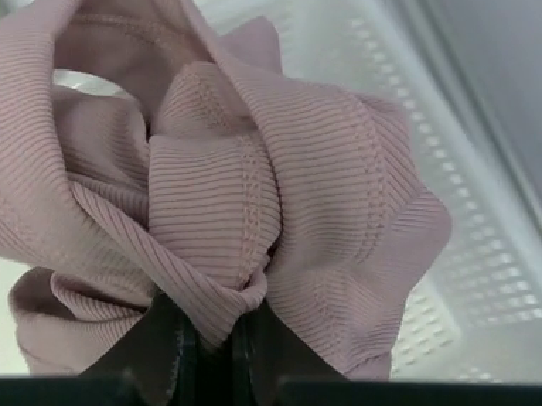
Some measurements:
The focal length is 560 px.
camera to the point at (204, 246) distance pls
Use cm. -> The point at (204, 246) sits about 10.9 cm away.
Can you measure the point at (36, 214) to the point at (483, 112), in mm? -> That's roughly 512 mm.
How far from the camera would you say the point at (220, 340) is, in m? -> Somewhere near 0.102 m.
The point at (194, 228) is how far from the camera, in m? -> The point at (194, 228) sits about 0.109 m away.
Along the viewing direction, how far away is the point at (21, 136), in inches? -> Approximately 4.0 in.
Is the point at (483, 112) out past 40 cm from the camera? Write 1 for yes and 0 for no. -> 1
